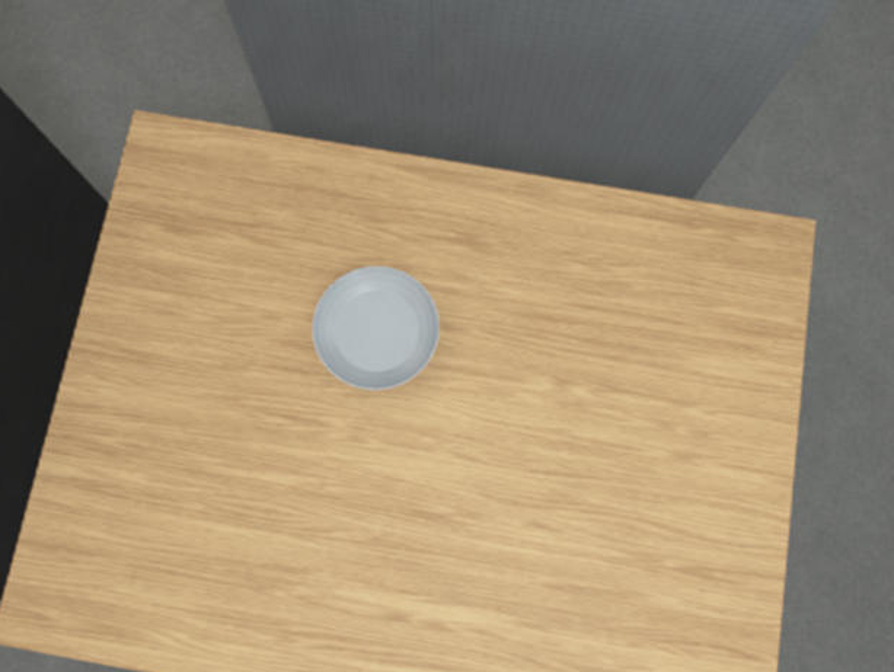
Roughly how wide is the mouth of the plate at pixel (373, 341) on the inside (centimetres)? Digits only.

13.5

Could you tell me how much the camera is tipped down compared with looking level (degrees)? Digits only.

76

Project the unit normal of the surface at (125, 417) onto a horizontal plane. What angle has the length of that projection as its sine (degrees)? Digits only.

0

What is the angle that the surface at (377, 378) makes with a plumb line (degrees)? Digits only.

59

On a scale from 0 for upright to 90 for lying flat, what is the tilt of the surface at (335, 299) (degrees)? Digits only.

57

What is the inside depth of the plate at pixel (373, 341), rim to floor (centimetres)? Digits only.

1.5

